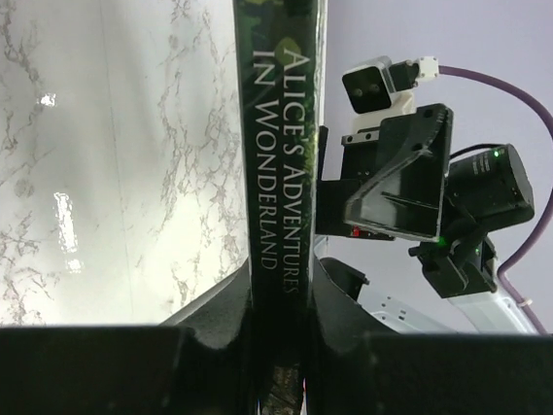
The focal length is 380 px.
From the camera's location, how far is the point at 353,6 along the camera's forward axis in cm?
71.8

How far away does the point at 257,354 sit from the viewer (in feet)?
0.311

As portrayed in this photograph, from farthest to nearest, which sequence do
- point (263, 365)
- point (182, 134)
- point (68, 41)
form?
point (182, 134), point (68, 41), point (263, 365)

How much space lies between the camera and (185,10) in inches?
14.70

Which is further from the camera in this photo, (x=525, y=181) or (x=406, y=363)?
(x=525, y=181)

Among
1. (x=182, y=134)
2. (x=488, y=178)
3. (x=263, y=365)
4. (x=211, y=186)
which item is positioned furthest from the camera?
(x=211, y=186)

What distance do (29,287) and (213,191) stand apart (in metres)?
0.222

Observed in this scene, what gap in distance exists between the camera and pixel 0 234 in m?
0.249

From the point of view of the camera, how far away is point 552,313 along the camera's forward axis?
0.705 m

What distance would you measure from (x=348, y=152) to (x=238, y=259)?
0.250 meters

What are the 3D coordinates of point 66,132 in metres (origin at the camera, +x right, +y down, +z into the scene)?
(-0.154, -0.055, 0.281)

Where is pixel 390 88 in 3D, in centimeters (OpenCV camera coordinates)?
(9.8, -10.2, 32.2)

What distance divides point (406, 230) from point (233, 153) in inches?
11.37

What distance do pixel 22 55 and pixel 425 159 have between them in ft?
0.901

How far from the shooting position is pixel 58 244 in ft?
0.940

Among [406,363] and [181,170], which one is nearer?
[406,363]

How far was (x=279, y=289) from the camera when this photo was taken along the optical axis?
8.7 centimetres

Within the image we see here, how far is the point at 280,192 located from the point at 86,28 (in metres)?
0.284

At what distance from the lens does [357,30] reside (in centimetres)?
72.7

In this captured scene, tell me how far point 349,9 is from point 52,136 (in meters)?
0.635

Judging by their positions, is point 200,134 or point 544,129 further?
point 544,129

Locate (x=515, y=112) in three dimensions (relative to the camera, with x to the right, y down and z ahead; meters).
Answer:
(0.421, -0.168, 0.651)

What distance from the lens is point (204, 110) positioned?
0.421 metres
